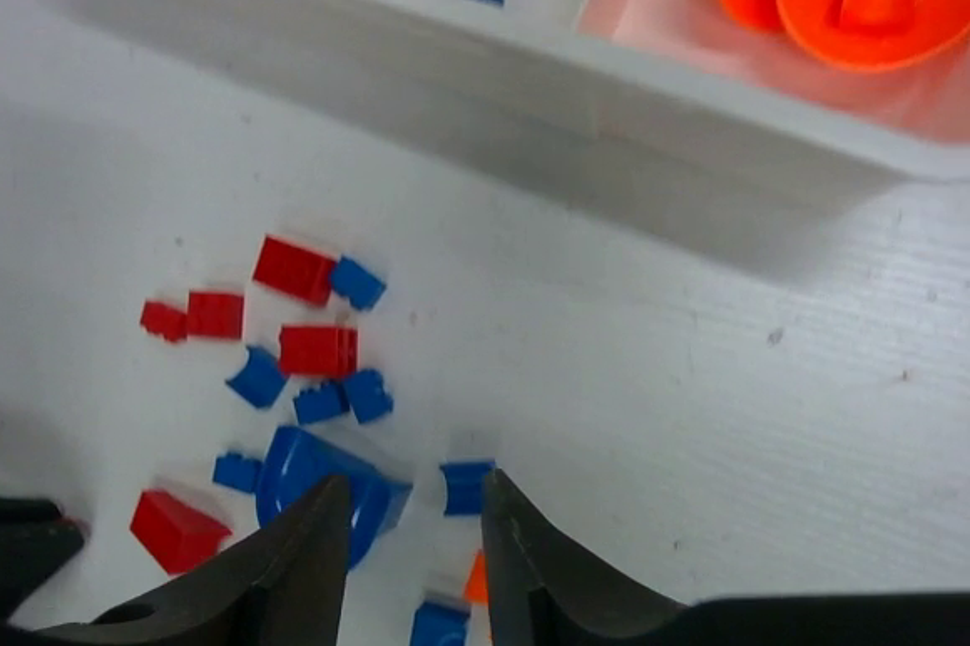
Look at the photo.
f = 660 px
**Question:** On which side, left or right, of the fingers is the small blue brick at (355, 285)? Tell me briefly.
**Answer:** I'm going with left.

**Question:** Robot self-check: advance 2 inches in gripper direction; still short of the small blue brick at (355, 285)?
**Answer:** yes

